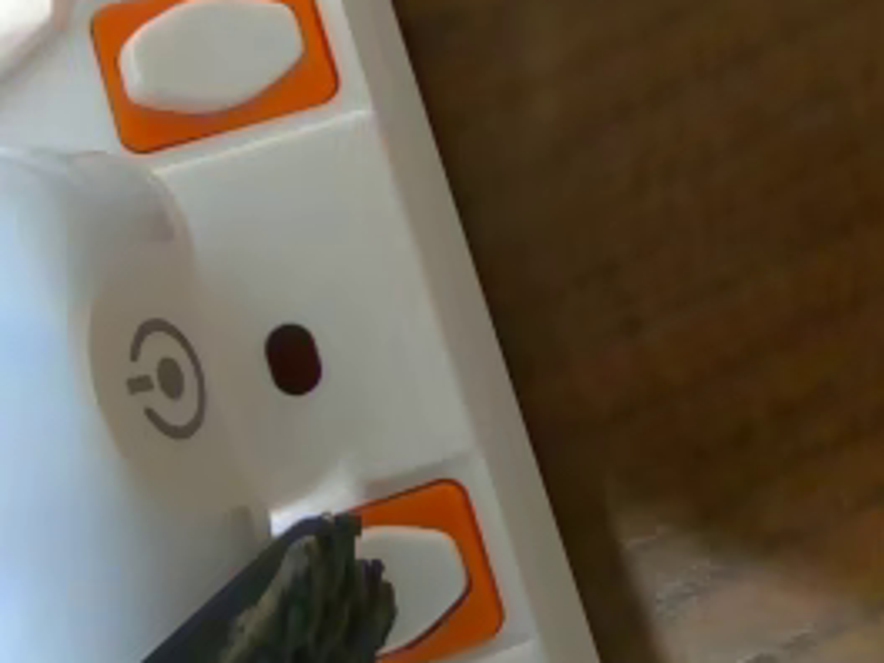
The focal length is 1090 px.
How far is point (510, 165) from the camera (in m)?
0.126
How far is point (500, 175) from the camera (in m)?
0.126
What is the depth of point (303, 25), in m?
0.109
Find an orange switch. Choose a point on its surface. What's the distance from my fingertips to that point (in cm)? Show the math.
Where the fingertips would meet: at (590, 598), depth ≈ 9.5 cm
Orange switch: at (205, 31), depth ≈ 10.7 cm
Forward = object depth - fingertip depth = 10.7 - 9.5 = 1.2 cm
Right of the fingertips ≈ -3.8 cm
Down from the fingertips ≈ -5.1 cm
Distance = √(forward² + right² + down²) = √(1.2² + (-3.8)² + (-5.1)²) = 6.5 cm
